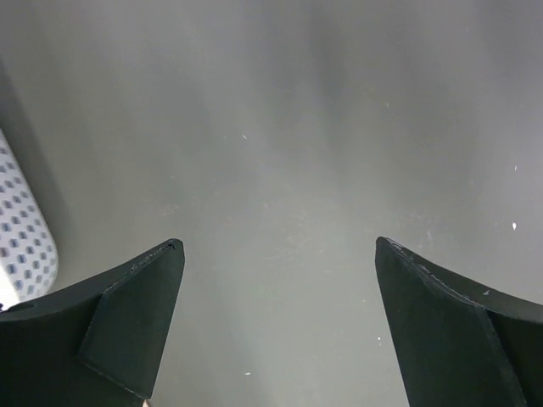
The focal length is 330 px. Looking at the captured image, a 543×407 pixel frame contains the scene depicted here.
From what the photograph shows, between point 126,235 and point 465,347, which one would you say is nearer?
point 465,347

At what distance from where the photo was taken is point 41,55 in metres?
0.24

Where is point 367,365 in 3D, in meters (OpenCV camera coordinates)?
(0.090, 0.159, 0.324)

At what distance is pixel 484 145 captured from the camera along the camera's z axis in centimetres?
26.5

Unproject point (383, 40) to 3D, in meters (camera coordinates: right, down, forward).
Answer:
(0.078, -0.120, 0.240)

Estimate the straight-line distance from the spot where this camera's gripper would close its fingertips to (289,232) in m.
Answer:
0.13

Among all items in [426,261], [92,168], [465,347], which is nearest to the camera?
[465,347]

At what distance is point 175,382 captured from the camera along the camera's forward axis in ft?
1.06

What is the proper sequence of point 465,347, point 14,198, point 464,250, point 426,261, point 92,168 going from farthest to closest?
point 464,250 → point 92,168 → point 14,198 → point 426,261 → point 465,347

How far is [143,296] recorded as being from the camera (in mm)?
107

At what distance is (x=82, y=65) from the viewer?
0.783 feet

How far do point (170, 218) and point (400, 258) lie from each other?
0.20m

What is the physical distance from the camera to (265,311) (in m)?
0.30

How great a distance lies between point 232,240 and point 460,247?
200mm

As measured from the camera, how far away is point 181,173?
264 mm

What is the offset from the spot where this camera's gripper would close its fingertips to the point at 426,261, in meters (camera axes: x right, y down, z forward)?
(0.050, 0.000, -0.038)

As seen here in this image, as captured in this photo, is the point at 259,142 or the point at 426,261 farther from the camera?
the point at 259,142

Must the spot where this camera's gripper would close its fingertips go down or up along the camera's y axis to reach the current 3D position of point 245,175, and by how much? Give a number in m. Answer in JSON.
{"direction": "up", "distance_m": 0.042}

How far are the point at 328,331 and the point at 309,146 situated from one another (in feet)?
0.57

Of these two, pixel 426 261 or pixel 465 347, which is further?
pixel 426 261

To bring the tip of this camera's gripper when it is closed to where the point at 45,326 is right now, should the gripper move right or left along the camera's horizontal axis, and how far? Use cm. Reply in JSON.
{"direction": "left", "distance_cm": 4.5}

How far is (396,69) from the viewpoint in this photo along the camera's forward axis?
0.808 ft

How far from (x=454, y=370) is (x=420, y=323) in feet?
0.07

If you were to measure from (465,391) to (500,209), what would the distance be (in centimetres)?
25.4

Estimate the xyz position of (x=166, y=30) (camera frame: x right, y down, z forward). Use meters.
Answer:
(-0.078, -0.123, 0.234)

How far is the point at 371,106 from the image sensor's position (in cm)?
25.3

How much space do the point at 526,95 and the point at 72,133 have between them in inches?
13.87
